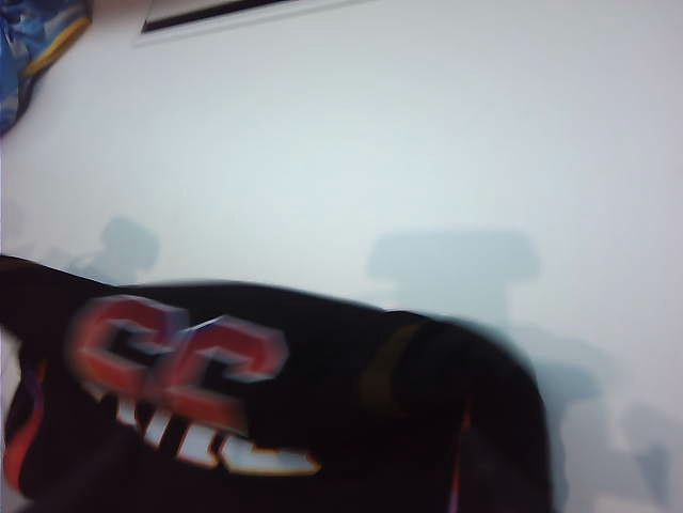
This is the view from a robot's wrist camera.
State whether the jersey appears left or right of the gripper. Tell me briefly. Answer: Hmm, left.
How much farther forward along the approach axis is the jersey than the fingertips? Tell me briefly. Answer: 11.4 centimetres from the fingertips.
